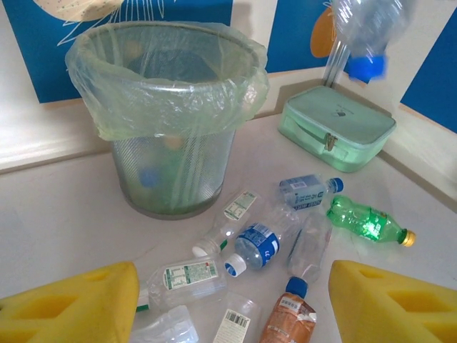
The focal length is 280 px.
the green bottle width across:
56mm.
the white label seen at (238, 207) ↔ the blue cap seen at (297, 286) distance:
159mm.
